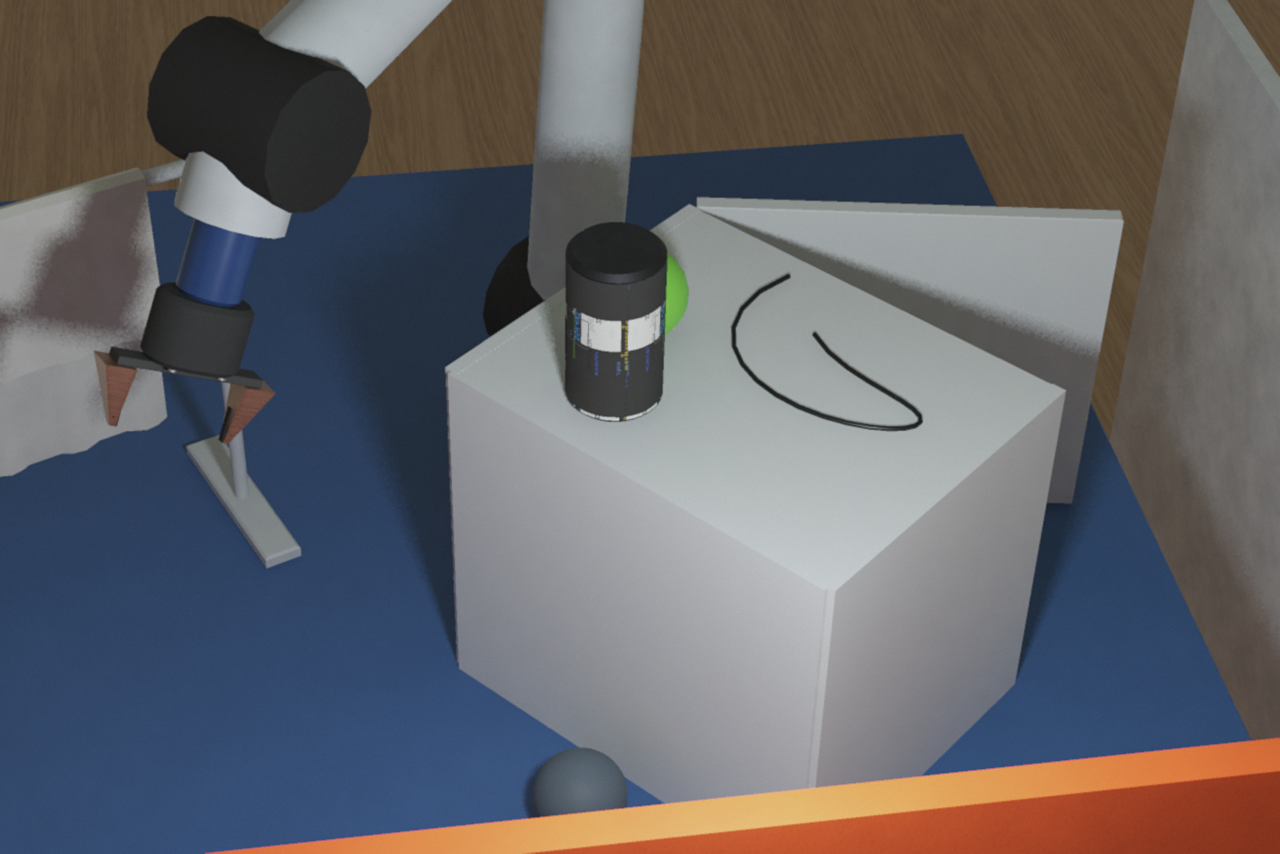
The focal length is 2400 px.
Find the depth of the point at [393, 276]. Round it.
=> 7ft
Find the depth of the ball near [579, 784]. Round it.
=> 5ft
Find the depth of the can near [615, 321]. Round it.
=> 5ft
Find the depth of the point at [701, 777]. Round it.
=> 5ft
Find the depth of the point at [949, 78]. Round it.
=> 13ft
